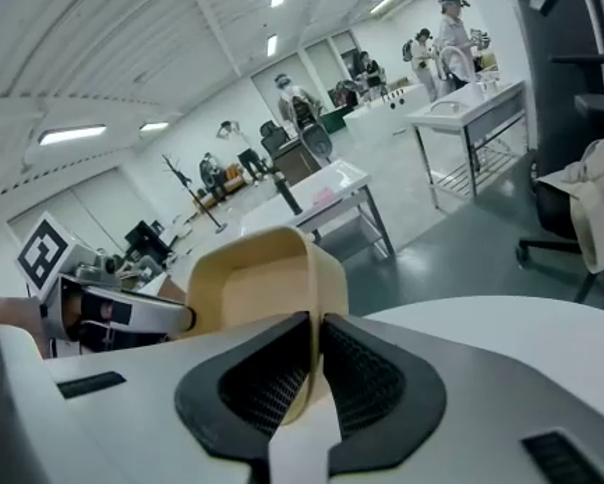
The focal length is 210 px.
**I'd like the distance from the camera to pixel 170,46. Round it.**
Around 1.9 meters.

**I'd like the distance from the camera to pixel 230,274. Round it.**
Around 0.2 meters.

**I'd like the distance from the camera to pixel 131,102. Round it.**
Around 2.5 meters.

**I'd like the distance from the camera to pixel 180,98. Round it.**
Around 3.8 meters.

**I'd like the distance from the camera to pixel 359,151. Round it.**
Around 3.3 meters.

**I'd like the distance from the camera to pixel 183,41. Round it.**
Around 2.0 meters.

**Compute the depth of pixel 435,152 in camera coordinates. Round it.**
Pixel 435,152 sits about 2.1 meters away.

